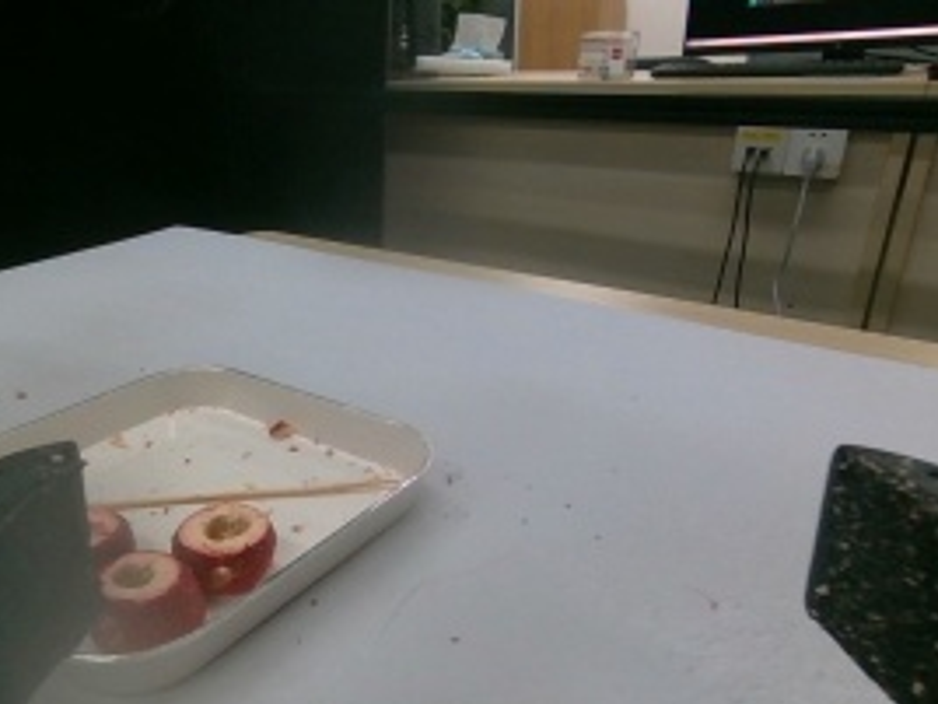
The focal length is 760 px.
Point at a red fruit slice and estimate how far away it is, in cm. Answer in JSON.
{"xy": [225, 534], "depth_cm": 23.0}
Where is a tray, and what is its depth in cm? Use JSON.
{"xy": [180, 436], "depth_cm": 32.2}
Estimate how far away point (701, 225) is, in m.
1.395
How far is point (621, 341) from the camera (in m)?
0.411
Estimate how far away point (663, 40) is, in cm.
180.8
